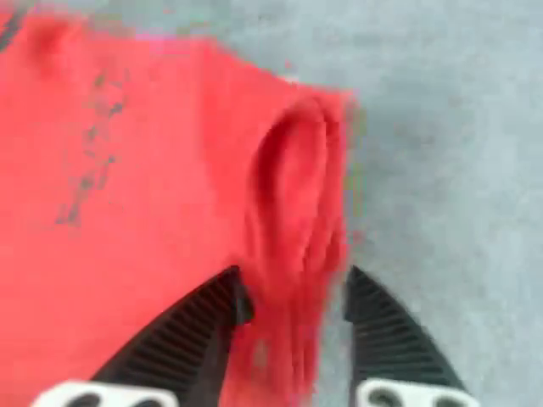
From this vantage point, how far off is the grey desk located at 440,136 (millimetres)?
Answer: About 185 millimetres
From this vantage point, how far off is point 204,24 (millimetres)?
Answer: About 135 millimetres
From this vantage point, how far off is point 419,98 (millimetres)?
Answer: About 174 millimetres
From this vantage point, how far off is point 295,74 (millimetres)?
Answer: About 152 millimetres
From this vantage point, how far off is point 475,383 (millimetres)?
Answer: About 262 millimetres
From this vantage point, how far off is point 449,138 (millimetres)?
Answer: About 187 millimetres
